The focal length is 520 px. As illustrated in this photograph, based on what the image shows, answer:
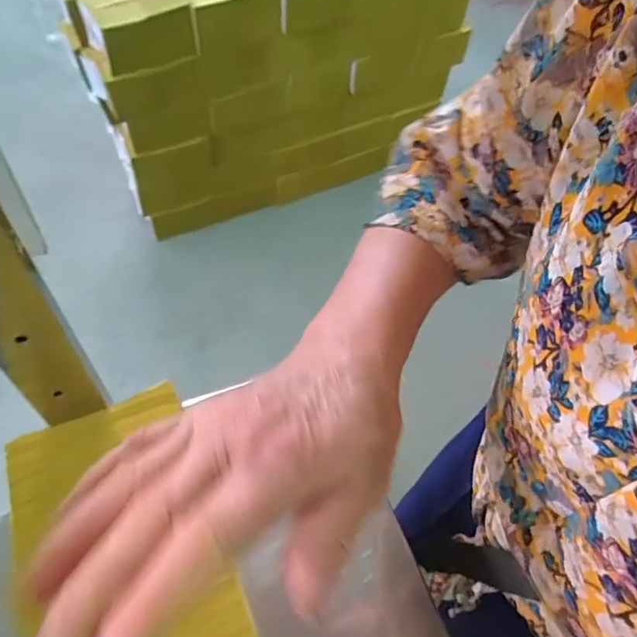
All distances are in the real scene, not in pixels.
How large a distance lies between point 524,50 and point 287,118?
1.37 metres

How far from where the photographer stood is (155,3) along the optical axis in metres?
1.14

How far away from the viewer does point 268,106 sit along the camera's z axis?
148.7 cm

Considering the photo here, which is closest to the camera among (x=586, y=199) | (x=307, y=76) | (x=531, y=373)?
(x=586, y=199)

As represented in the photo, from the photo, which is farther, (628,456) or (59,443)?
(59,443)

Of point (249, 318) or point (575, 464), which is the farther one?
point (249, 318)

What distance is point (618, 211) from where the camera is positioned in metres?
0.22

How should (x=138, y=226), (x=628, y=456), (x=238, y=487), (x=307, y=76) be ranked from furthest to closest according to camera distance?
(x=138, y=226)
(x=307, y=76)
(x=628, y=456)
(x=238, y=487)

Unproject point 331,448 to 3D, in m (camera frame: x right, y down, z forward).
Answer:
(0.005, 0.048, 0.196)

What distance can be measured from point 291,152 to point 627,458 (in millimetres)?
1576

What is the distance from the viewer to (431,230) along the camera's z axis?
32.2cm

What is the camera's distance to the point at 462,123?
342mm

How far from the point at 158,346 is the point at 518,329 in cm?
128.7

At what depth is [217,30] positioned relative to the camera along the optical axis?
4.056 feet

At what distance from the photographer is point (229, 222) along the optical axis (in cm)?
172.7

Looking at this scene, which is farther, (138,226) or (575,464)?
(138,226)

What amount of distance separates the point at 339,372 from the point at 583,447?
111 mm

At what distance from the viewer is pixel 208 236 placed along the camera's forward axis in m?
1.70

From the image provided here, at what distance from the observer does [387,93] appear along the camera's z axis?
1.70 meters

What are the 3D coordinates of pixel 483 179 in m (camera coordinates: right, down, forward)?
(0.102, -0.086, 0.325)

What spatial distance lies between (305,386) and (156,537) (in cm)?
8.3

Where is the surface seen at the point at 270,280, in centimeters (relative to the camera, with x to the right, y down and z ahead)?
(-15.8, -12.2, 167.3)

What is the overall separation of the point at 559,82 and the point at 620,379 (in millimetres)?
152
